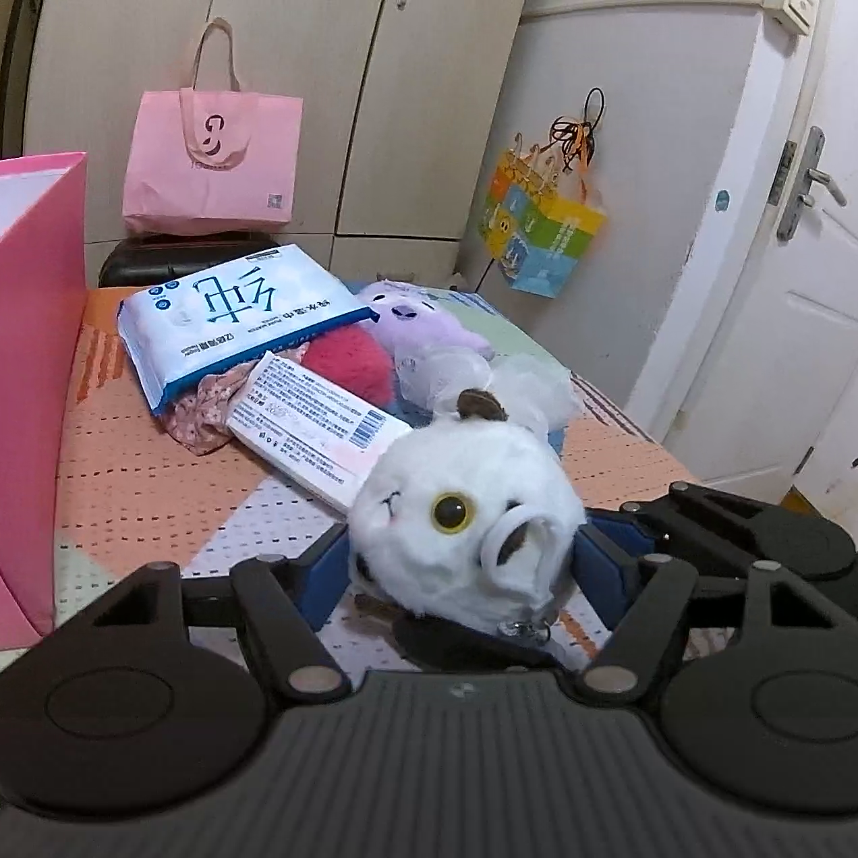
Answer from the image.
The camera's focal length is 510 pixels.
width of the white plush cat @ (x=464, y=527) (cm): 6.1
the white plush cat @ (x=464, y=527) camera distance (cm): 13.1
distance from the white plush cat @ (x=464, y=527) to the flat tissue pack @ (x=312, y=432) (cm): 9.1
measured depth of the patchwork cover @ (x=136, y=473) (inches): 7.2
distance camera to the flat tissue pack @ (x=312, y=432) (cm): 19.6
